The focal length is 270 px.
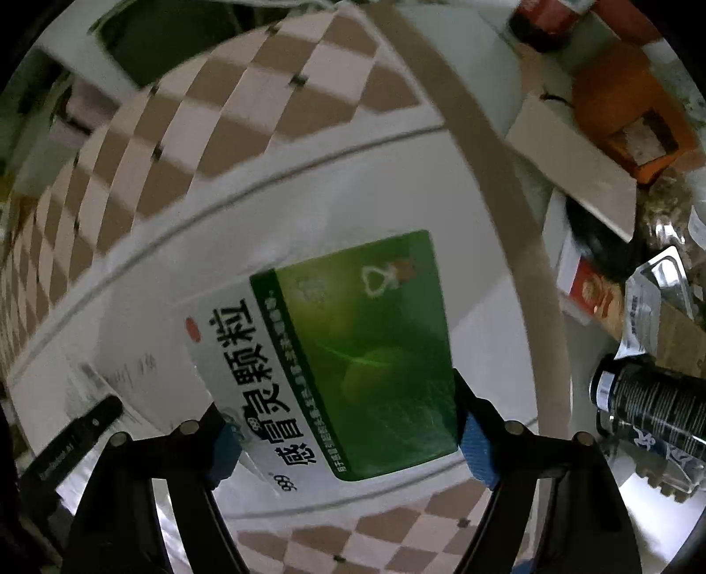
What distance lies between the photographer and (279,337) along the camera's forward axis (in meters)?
0.072

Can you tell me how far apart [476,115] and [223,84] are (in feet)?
0.644

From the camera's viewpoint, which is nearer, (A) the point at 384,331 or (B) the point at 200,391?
(A) the point at 384,331

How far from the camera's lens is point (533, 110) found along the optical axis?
5.97 inches

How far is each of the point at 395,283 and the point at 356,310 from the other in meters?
0.013

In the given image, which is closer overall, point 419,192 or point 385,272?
point 385,272

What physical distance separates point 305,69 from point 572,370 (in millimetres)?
314

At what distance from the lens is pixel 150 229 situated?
6.01 inches

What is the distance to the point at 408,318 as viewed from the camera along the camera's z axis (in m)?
0.075

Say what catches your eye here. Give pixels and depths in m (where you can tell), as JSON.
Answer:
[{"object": "tan-and-cream checked cloth", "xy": [274, 115], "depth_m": 0.149}, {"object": "dark labelled can", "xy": [658, 402]}, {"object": "orange bag", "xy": [627, 97]}, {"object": "open brown cardboard carton", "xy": [574, 168]}]

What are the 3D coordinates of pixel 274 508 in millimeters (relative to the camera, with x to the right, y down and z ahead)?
(-62, 168, 165)

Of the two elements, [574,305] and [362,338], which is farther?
[574,305]

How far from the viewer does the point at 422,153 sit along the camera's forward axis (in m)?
0.152

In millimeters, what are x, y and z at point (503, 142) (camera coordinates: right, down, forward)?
(111, -115, 152)

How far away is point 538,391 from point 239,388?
0.661ft

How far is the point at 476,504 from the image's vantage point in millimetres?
168

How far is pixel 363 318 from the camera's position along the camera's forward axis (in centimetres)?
7.4

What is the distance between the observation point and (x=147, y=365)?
0.519ft
